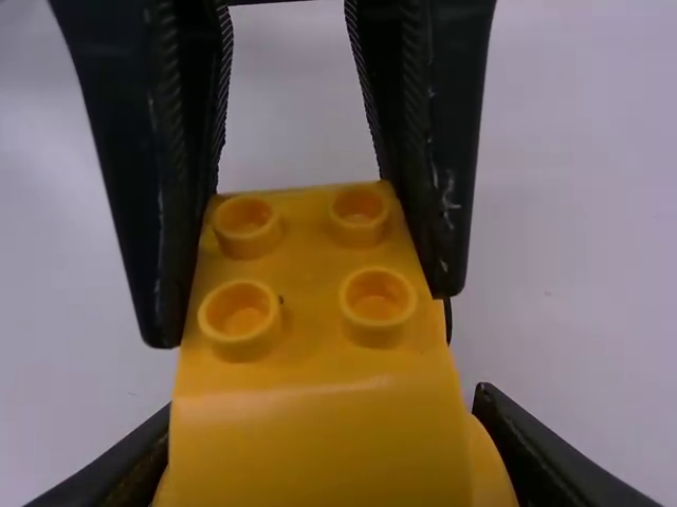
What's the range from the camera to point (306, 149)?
Roughly 180mm.
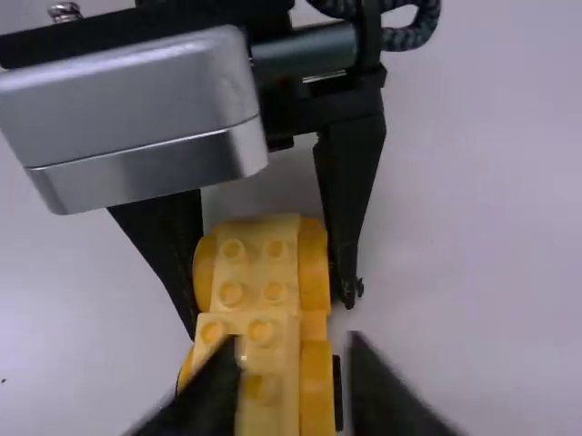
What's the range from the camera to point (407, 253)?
Roughly 168mm.
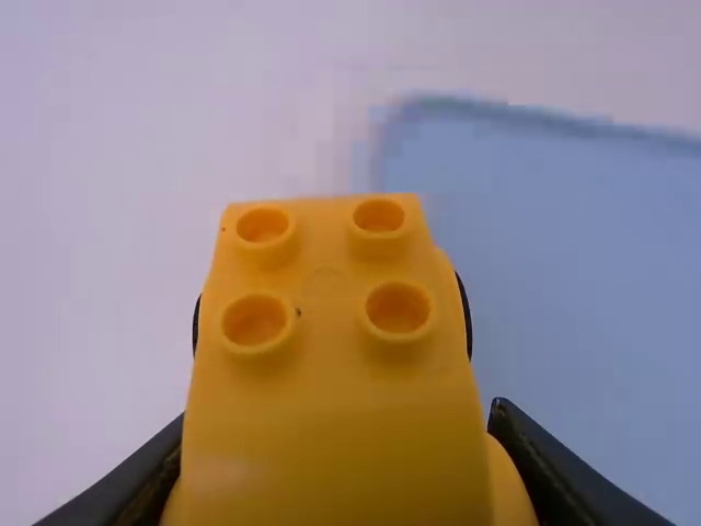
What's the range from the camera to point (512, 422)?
Roughly 74mm.
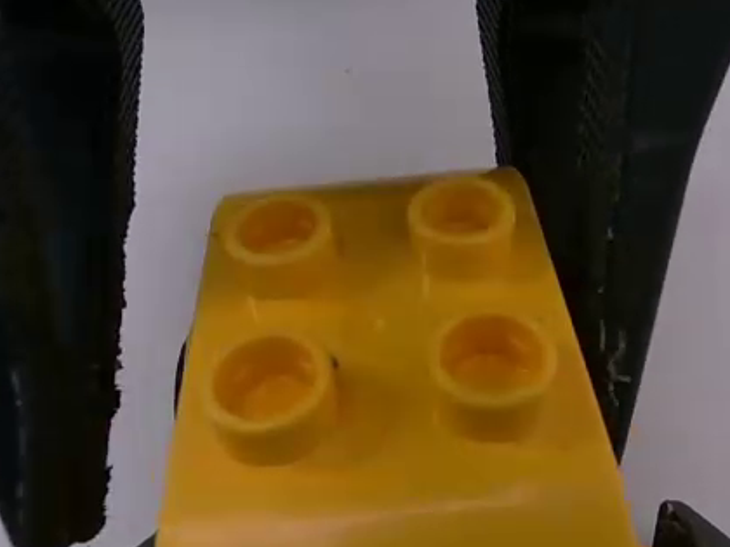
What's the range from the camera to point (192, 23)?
Roughly 229mm.
